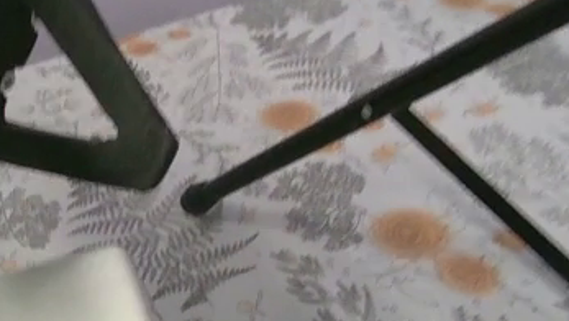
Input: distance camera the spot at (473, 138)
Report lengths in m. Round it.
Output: 0.48 m
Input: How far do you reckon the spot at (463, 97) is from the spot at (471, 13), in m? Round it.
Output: 0.14 m
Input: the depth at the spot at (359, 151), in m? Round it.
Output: 0.47 m
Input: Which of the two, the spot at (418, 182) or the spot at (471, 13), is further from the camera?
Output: The spot at (471, 13)
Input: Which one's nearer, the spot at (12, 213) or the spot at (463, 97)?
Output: The spot at (12, 213)
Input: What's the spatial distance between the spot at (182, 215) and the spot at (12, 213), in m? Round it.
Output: 0.11 m
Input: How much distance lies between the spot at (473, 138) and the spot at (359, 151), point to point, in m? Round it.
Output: 0.07 m
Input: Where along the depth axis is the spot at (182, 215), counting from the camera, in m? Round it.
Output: 0.43 m
